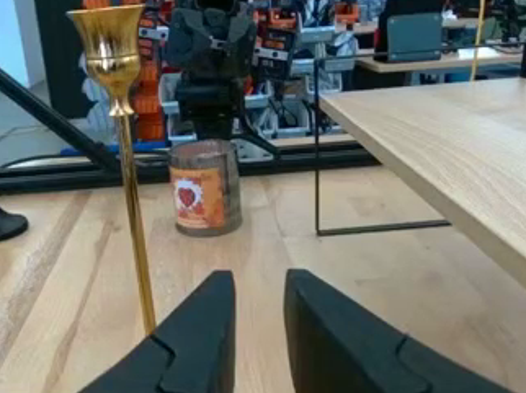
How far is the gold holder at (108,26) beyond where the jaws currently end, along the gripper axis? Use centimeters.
The gold holder at (108,26) is 13.1 centimeters ahead.
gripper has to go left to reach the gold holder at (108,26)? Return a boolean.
true
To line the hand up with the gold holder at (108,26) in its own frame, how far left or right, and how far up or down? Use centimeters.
Move the gripper 5.1 centimeters left and 4.6 centimeters up.
